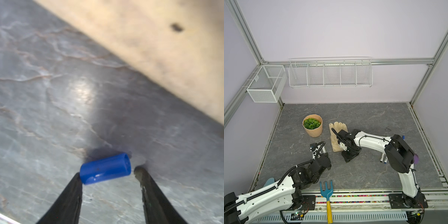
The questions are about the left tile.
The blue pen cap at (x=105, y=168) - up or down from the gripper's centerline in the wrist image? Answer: Up.
